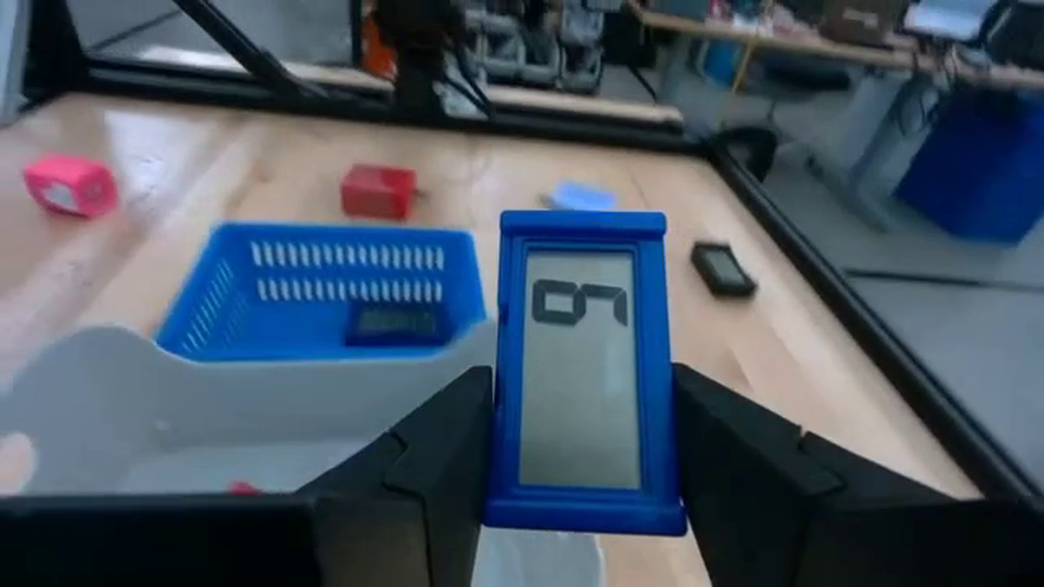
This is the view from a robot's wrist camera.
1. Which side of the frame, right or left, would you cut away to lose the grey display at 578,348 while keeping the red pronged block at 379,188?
right
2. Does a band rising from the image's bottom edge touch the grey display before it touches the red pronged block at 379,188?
yes
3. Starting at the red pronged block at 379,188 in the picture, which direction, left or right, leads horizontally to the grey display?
right
